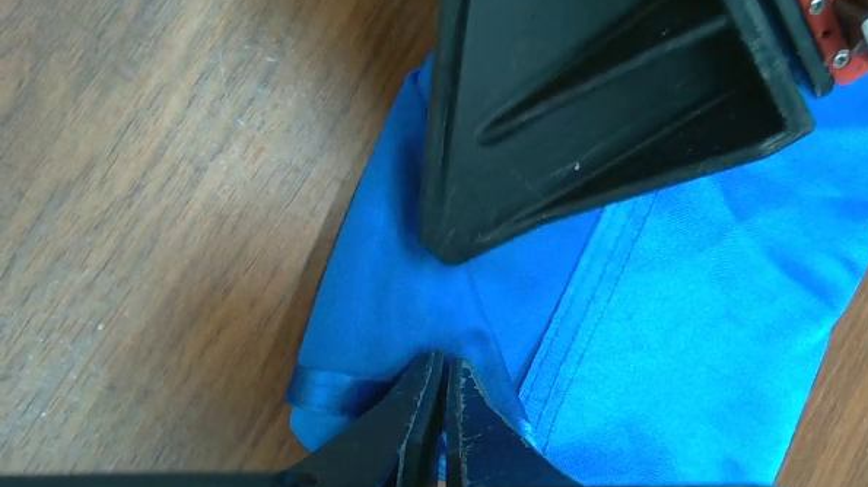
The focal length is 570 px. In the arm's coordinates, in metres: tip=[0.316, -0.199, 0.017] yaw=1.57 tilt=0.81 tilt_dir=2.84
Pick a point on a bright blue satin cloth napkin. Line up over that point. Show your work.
Bright blue satin cloth napkin: pixel (646, 333)
Where the gripper would land: (438, 364)
Offset right in the image ≈ 0.066 m
Offset up in the image ≈ 0.005 m
Image right, in the arm's axes = (cos(yaw), sin(yaw)) = (cos(1.57), sin(1.57)) = (0.001, 1.000)
Image up, in the arm's axes = (-sin(yaw), cos(yaw)) = (-1.000, 0.001)
Move = offset right × image right + offset up × image up = 0.066 × (0.001, 1.000) + 0.005 × (-1.000, 0.001) = (-0.005, 0.066) m
Target = tip + move = (0.316, -0.199) + (-0.005, 0.066) = (0.311, -0.133) m
Length of the move = √((-0.005)² + 0.066²) = 0.066 m
Lined up before the move (within 0.02 m)? 0.066 ≥ 0.02, so no
